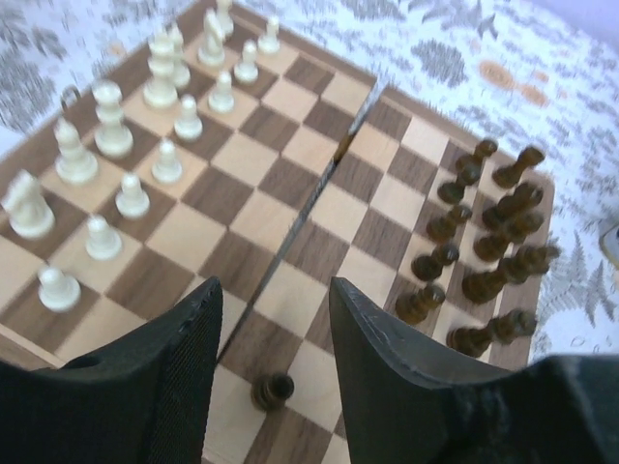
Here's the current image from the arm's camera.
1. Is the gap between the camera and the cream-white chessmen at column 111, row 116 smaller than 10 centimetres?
No.
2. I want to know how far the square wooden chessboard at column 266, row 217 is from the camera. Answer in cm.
22.4
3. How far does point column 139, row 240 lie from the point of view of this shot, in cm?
19.6
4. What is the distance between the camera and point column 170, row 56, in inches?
8.5
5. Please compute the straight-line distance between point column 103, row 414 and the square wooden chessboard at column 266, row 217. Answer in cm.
17.9
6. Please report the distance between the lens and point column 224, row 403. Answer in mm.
173
